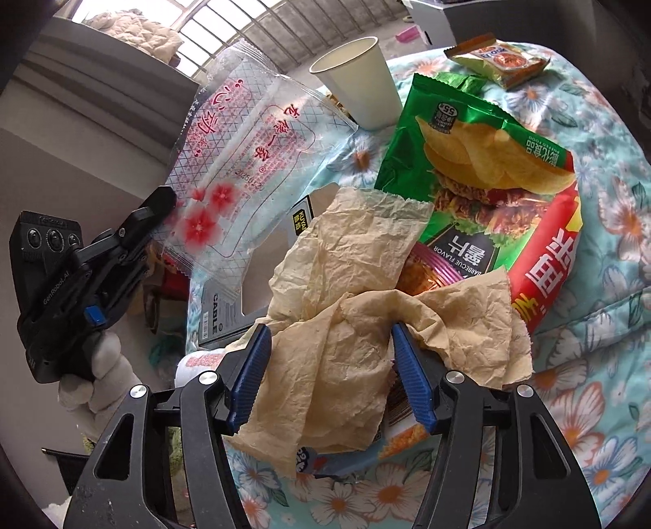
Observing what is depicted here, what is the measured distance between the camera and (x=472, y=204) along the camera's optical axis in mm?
134

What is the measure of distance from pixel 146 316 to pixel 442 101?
1513 millimetres

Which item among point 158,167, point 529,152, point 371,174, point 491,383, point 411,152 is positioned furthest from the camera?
point 158,167

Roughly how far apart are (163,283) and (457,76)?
1299mm

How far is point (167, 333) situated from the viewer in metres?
1.215

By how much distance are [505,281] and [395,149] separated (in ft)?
0.360

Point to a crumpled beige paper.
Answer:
[345,309]

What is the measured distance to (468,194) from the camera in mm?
134

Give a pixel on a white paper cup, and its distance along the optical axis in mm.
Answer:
[357, 81], 157 mm

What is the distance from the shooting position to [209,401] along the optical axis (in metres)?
0.062

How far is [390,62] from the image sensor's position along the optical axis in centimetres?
22.7

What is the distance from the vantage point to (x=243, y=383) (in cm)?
7.4

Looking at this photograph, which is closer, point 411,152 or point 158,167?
point 411,152

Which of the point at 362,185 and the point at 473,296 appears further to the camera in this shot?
the point at 362,185

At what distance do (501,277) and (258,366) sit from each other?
0.112m

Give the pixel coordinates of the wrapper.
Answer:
(244,163)

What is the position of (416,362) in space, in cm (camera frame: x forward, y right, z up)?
(8.0, 2.9, -3.3)

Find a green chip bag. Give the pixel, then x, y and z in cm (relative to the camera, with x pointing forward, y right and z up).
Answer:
[467, 171], at (13.0, 8.3, 5.9)

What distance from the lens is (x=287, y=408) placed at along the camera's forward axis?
0.095 meters

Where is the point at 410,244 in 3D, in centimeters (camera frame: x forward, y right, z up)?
(12.4, 3.9, 1.2)

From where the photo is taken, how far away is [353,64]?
142 millimetres
